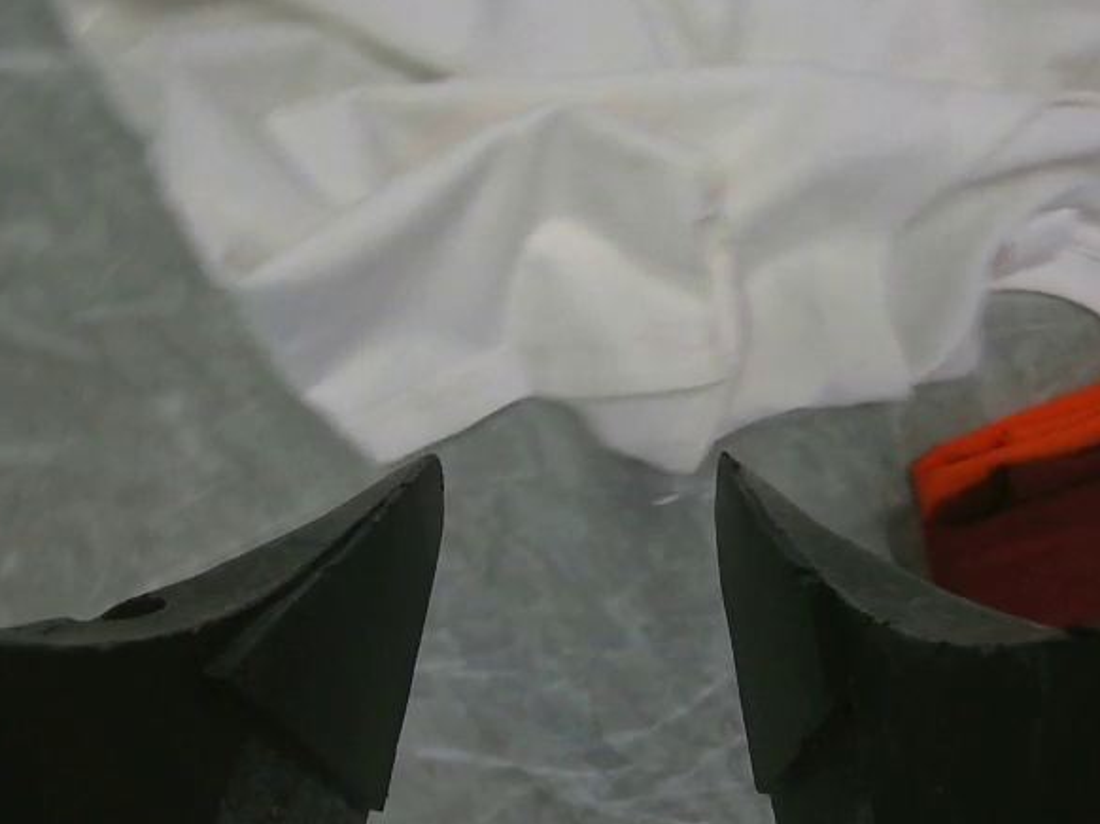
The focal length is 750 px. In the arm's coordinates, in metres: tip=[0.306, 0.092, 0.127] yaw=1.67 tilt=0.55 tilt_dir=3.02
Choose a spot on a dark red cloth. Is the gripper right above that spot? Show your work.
Dark red cloth: at (1065, 541)
Going straight down, the gripper lands at: (547, 325)
Offset right in the picture ≈ 0.184 m
Offset up in the picture ≈ -0.079 m
Picture right, in the arm's axes = (cos(yaw), sin(yaw)) = (cos(1.67), sin(1.67)) = (-0.099, 0.995)
Picture up, in the arm's axes = (-sin(yaw), cos(yaw)) = (-0.995, -0.099)
Move = offset right * picture right + offset up * picture up = 0.184 * (-0.099, 0.995) + (-0.079) * (-0.995, -0.099) = (0.060, 0.191) m
Goal = tip + move = (0.306, 0.092) + (0.060, 0.191) = (0.366, 0.283) m
Length of the move = sqrt(0.060^2 + 0.191^2) = 0.200 m
Lined up (within 0.02 m)? 0.200 >= 0.02, so no
